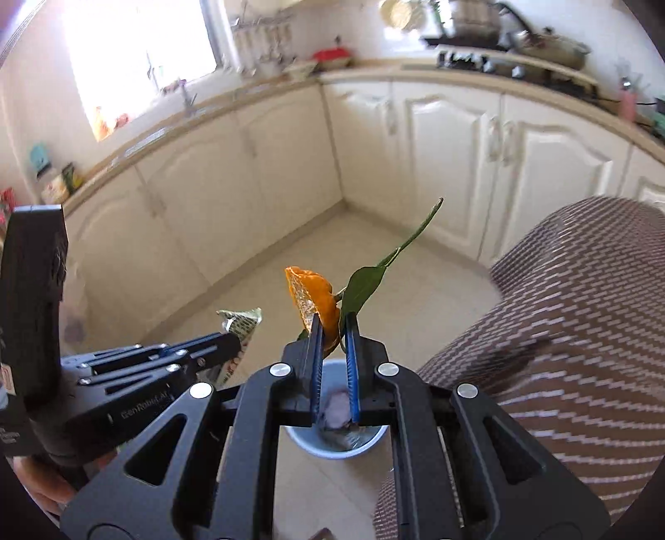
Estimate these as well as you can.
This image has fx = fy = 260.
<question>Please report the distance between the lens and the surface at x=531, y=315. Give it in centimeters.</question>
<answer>14.0 cm</answer>
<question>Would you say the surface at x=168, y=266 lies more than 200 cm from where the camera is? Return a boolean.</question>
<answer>false</answer>
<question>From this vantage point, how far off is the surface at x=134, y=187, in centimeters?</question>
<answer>68.1 cm</answer>
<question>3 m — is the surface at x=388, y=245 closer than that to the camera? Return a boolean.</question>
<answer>true</answer>
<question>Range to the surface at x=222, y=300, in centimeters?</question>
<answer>111.3 cm</answer>
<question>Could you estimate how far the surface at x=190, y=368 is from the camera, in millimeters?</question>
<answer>106 mm</answer>
